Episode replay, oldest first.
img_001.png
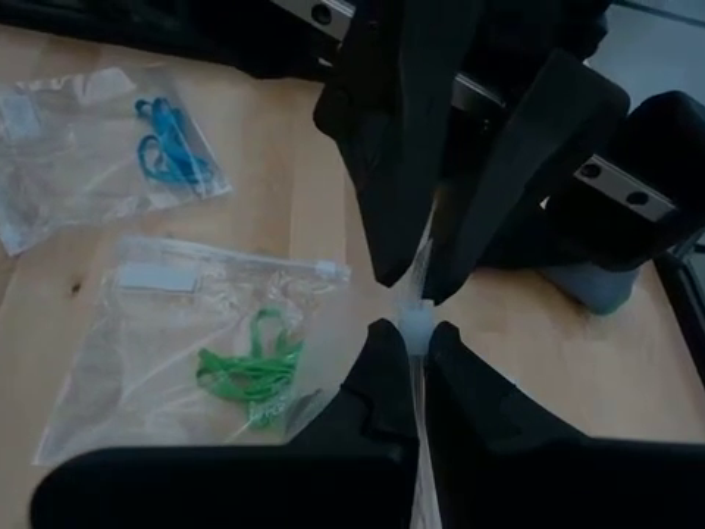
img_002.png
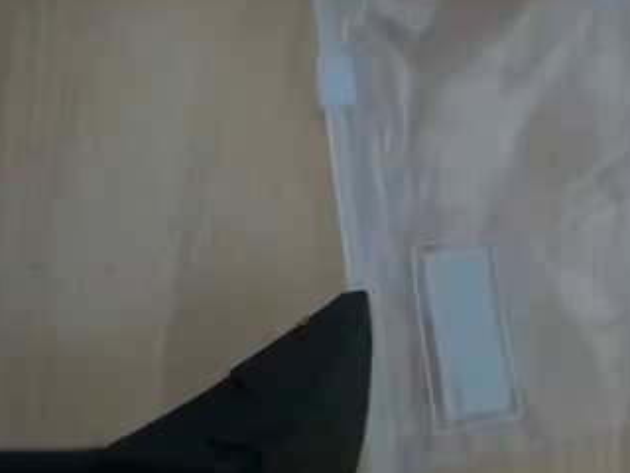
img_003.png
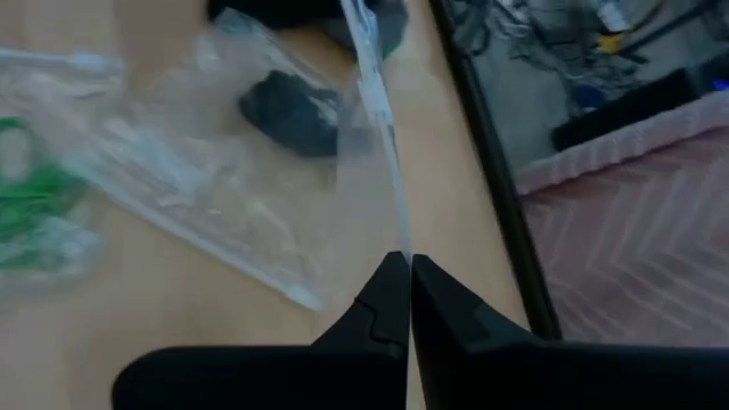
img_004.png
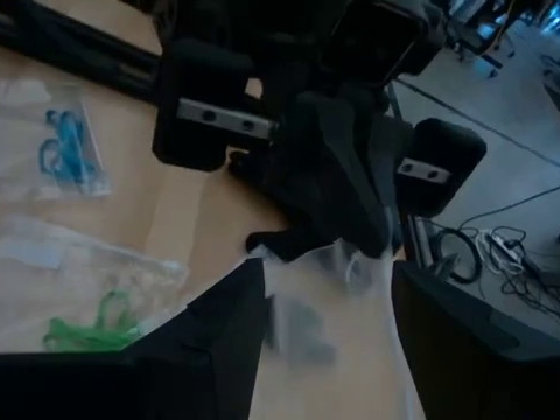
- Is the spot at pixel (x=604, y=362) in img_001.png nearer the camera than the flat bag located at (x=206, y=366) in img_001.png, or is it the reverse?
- The flat bag located at (x=206, y=366) in img_001.png.
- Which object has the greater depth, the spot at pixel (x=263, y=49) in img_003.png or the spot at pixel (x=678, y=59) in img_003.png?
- The spot at pixel (x=678, y=59) in img_003.png.
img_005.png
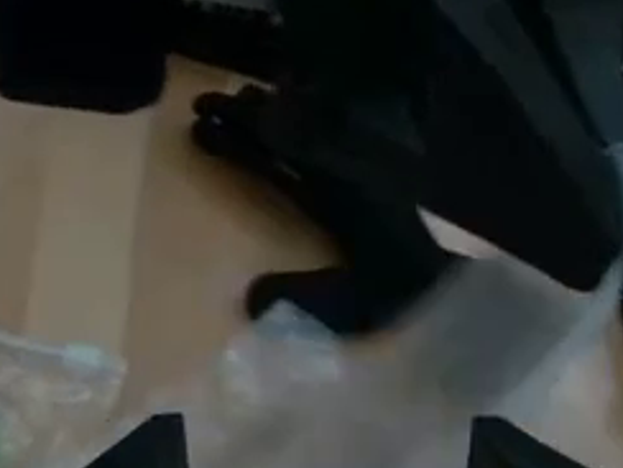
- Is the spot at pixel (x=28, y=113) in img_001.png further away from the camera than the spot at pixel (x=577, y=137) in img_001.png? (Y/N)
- Y.
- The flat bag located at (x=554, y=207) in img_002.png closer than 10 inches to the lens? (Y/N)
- Y.
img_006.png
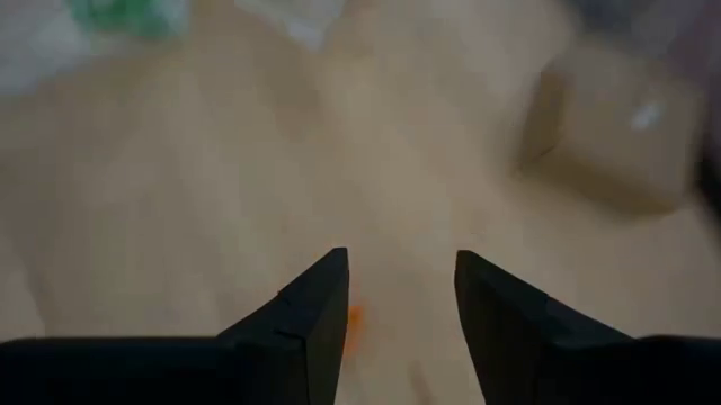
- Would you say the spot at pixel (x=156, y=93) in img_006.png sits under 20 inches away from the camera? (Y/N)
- Y.
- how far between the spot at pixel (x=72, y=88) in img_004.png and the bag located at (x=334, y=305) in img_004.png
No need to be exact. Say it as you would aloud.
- Fifteen inches.
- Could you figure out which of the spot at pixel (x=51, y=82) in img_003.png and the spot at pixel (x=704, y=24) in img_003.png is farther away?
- The spot at pixel (x=704, y=24) in img_003.png.
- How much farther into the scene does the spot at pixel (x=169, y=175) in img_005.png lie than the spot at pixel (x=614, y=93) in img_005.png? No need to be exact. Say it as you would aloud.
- Eleven inches.
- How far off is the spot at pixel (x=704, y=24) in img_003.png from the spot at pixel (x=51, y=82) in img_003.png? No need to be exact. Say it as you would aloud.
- One hundred twenty-nine inches.
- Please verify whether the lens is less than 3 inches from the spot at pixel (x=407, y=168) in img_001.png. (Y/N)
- N.
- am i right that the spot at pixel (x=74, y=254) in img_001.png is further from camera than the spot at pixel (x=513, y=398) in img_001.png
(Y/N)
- Y.
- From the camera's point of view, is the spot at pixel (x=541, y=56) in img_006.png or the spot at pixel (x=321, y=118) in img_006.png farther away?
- The spot at pixel (x=541, y=56) in img_006.png.
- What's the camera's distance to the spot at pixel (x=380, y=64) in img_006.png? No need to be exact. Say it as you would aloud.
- Twelve inches.
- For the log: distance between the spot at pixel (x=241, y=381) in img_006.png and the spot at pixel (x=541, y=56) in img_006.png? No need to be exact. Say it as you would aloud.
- Fifteen inches.
